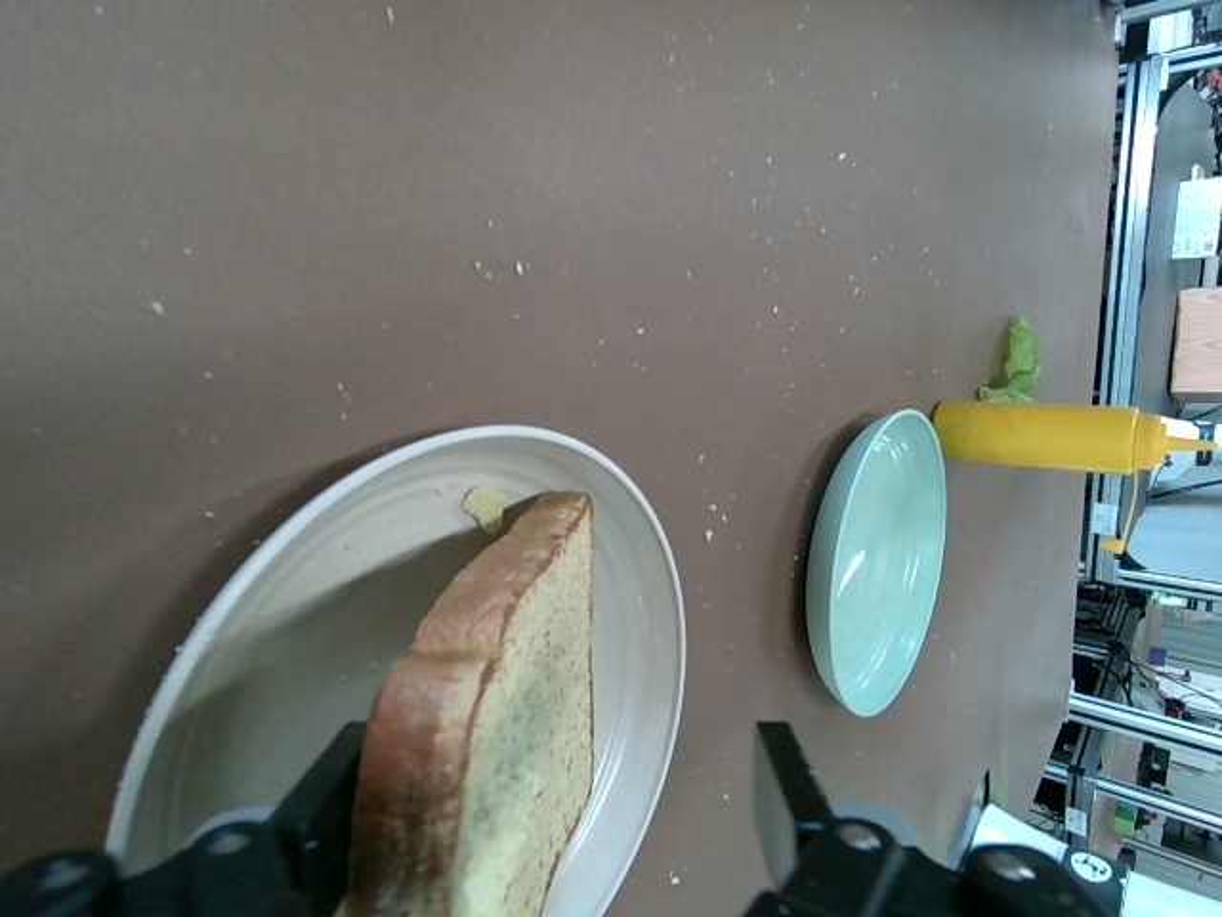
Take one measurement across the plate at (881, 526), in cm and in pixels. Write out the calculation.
Real size: about 18.9 cm
Edge pixels: (849, 707), (902, 412)
Size in pixels = sqrt((902 - 849)^2 + (707 - 412)^2) = 300 px
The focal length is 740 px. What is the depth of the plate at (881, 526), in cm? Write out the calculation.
Distance from the camera = focal length * real size / size in pixels = 740 * 18.9 / 300 = 46.6 cm
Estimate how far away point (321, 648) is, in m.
0.195
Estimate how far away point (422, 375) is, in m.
0.221
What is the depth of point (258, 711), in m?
0.183
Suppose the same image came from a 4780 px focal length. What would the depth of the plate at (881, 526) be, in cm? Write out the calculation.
Distance from the camera = focal length * real size / size in pixels = 4780 * 18.9 / 300 = 301.1 cm
